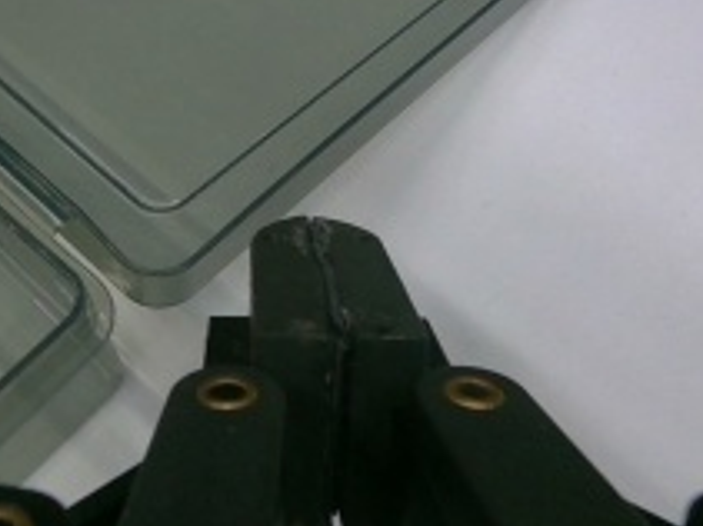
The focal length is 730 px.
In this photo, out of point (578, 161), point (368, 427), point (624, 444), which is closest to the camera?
point (368, 427)

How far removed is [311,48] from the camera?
0.162 m

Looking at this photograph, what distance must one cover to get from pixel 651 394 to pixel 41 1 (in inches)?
6.06

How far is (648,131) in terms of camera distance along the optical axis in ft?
0.532

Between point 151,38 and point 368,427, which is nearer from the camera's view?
point 368,427

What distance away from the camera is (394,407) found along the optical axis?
0.078 meters

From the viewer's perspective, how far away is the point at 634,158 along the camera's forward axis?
0.159 meters

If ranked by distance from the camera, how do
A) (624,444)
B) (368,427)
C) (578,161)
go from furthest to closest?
(578,161) → (624,444) → (368,427)

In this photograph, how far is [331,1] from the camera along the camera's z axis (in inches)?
6.63

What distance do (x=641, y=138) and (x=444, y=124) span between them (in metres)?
0.041

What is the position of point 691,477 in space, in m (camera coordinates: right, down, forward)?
(0.057, 0.036, 0.133)

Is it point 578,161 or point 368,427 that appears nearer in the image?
point 368,427

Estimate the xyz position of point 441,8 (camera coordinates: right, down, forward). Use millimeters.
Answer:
(20, -58, 168)

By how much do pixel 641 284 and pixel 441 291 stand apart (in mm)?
38

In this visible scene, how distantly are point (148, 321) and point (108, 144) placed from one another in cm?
4.0

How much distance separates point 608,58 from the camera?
17.0 cm

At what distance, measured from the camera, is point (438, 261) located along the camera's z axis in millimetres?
145

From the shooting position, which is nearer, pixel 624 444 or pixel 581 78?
pixel 624 444

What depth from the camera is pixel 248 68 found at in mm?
159

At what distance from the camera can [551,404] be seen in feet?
0.445

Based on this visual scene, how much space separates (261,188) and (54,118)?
0.048 m

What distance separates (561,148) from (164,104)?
8.5 cm

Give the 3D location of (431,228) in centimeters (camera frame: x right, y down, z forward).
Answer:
(1.5, -0.7, 14.8)
